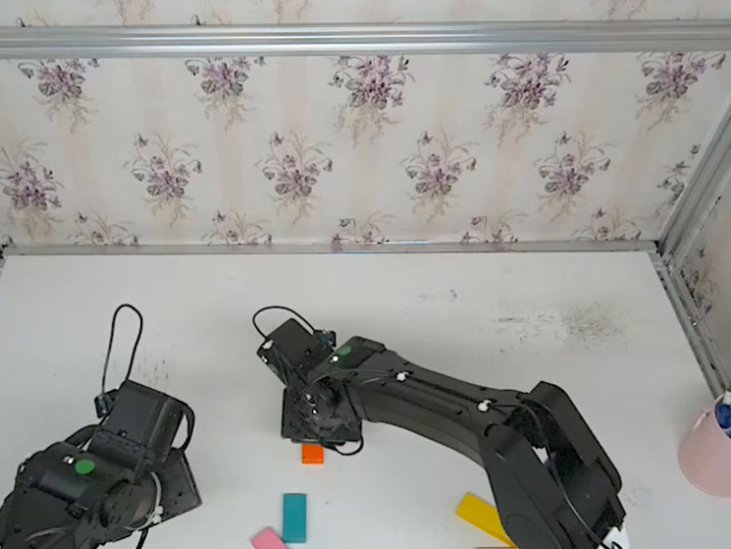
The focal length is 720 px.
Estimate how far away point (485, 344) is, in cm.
110.9
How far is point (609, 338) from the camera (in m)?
1.12
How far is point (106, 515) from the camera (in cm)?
56.2
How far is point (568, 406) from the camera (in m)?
0.60
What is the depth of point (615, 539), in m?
0.61
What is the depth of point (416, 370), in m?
0.69
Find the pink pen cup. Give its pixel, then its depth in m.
(711, 462), 0.893 m
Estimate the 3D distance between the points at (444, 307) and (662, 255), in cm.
43.1
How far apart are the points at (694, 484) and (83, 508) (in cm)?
80.3
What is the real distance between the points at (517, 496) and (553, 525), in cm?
4.0
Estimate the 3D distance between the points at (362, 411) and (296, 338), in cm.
13.5
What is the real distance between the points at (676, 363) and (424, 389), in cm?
63.9
